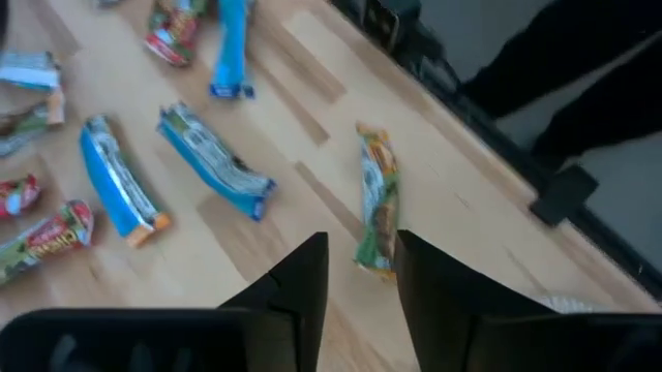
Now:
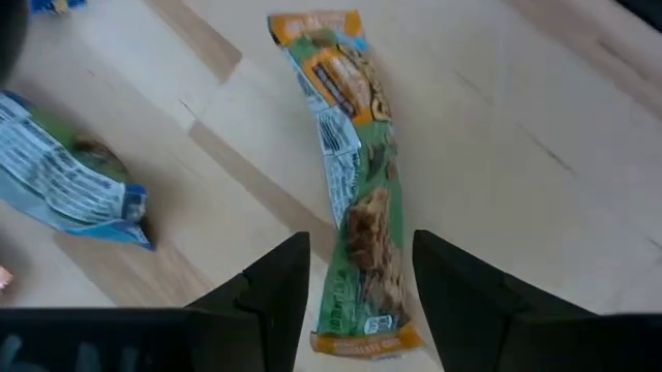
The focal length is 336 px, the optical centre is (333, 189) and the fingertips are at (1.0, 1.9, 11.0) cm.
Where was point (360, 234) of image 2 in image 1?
[381, 218]
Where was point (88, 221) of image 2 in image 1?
[243, 193]
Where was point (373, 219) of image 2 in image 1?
[388, 211]
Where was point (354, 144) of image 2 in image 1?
[380, 182]
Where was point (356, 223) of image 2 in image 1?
[380, 211]
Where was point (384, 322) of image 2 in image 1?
[385, 262]
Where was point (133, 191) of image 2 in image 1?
[270, 184]
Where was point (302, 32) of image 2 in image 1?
[367, 132]
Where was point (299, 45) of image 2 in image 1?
[365, 137]
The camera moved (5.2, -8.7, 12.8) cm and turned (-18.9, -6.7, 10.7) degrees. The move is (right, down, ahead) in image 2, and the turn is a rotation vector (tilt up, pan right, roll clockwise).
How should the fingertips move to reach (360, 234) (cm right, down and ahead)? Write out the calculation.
In image 1: (381, 218)
Lens distortion: small
Corrected for the turn = (381, 218) rotated by (18.9, 6.7, -10.7) degrees = (418, 91)
Parallax in y = 91 - 234 = -143 px
Pixels from centre = 91 - 189 = -98 px
Depth = (focal length * move down - pixels from centre * move ahead) / parallax = (336 * (-8.7) - (-98) * 12.8) / (-143) = (-2923.2 - (-1254.4)) / (-143) = -1668.8 / (-143) = 11.7 cm
Right of the camera = (x - centre x) * depth / focal length = (360 - 333) * 11.7 / 336 = 0.9 cm
Down from the camera = (y - centre y) * depth / focal length = (234 - 189) * 11.7 / 336 = 1.6 cm
From the fingertips = (right, down, depth) - fingertips = (0.9, 1.6, 11.7) - (1.0, 1.9, 11.0) = (-0.1, -0.3, 0.7) cm
Would closing now pinch that exact spot? maybe
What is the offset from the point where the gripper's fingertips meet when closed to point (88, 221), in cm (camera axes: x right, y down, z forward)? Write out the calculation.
In image 1: (243, 193)
Lens distortion: small
Corrected for the turn = (243, 193) rotated by (18.9, 6.7, -10.7) degrees = (273, 94)
Parallax in x = 273 - 88 = 185 px
Pixels from centre = 273 - 333 = -60 px
Depth = (focal length * move right - pixels from centre * move ahead) / parallax = (336 * 5.2 - (-60) * 12.8) / 185 = (1747.2 - (-768)) / 185 = 2515.2 / 185 = 13.6 cm
Right of the camera ≈ -10.1 cm
Down from the camera ≈ 1.3 cm
From the fingertips = (right, down, depth) - fingertips = (-10.1, 1.3, 13.6) - (1.0, 1.9, 11.0) = (-11.1, -0.6, 2.6) cm
Would closing now pinch that exact spot? no
